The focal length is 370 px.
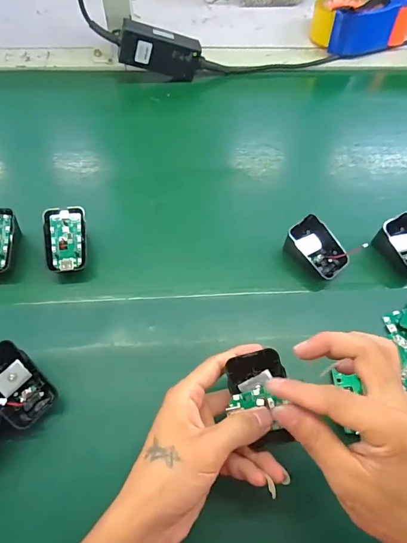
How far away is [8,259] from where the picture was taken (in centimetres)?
39.3

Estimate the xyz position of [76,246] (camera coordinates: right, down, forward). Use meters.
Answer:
(-0.135, -0.026, 0.400)

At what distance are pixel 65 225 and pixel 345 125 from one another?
568 mm

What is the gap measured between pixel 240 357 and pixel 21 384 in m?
0.195

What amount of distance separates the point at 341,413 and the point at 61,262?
301 millimetres

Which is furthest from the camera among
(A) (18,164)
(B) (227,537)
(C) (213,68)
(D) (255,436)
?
(C) (213,68)

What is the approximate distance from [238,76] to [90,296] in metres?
0.442

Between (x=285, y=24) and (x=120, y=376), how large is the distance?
2.193 feet

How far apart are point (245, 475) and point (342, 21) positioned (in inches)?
25.67

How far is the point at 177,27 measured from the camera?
661 millimetres

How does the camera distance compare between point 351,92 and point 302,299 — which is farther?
point 351,92

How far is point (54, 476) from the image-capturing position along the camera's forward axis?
323 mm

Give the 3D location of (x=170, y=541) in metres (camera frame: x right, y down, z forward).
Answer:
(-0.022, 0.178, 0.247)

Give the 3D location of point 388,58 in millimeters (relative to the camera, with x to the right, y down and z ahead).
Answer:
(325, -374, 657)

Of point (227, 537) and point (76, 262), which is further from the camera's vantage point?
point (76, 262)

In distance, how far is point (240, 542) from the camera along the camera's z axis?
30.5cm

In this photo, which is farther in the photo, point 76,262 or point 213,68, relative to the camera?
point 213,68

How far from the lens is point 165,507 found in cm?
23.3

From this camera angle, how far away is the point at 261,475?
25.9 centimetres

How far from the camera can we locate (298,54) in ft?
2.055

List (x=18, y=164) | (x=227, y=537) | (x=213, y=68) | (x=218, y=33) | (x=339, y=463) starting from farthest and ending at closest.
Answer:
(x=218, y=33)
(x=213, y=68)
(x=18, y=164)
(x=227, y=537)
(x=339, y=463)

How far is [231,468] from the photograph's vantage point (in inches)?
10.99

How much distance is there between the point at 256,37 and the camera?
0.660m
